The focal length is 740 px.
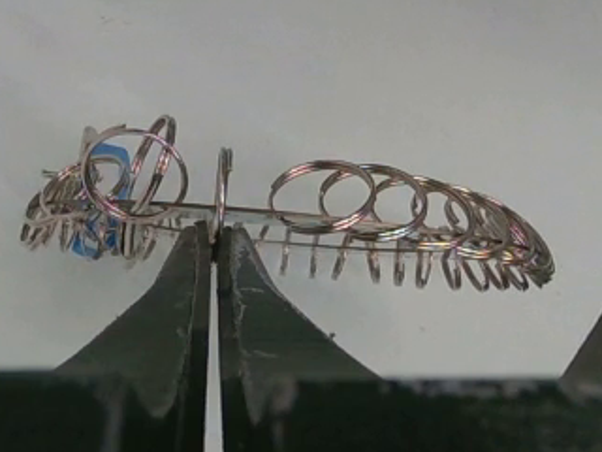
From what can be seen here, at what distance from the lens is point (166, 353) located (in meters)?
0.09

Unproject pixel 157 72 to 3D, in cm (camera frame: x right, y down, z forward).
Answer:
(-6.7, -7.1, 33.0)

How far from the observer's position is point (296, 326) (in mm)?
97

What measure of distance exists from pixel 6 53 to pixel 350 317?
20.0 cm

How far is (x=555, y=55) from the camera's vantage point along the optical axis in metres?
0.33

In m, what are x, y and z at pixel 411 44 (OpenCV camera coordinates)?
(0.049, -0.082, 0.333)

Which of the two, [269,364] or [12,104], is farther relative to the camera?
[12,104]

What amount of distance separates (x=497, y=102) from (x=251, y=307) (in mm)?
256

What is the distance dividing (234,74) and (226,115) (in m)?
0.02

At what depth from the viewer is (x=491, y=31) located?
334 mm

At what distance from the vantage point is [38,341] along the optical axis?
320 mm

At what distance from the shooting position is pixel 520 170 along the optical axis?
1.082 ft

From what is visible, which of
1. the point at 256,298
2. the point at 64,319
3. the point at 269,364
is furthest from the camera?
the point at 64,319

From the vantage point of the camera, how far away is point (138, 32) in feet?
1.09

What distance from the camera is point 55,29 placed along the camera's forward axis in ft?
1.09

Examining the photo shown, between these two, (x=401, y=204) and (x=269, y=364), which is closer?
(x=269, y=364)

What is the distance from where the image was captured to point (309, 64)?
0.33 m

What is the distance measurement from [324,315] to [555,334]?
0.10 metres

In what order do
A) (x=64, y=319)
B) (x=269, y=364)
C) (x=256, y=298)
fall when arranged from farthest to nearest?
(x=64, y=319) → (x=256, y=298) → (x=269, y=364)

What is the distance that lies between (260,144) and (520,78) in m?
0.12

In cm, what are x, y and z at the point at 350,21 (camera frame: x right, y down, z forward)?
(2.3, -9.4, 33.4)

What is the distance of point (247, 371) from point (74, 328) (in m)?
0.26

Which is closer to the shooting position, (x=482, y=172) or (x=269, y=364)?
(x=269, y=364)
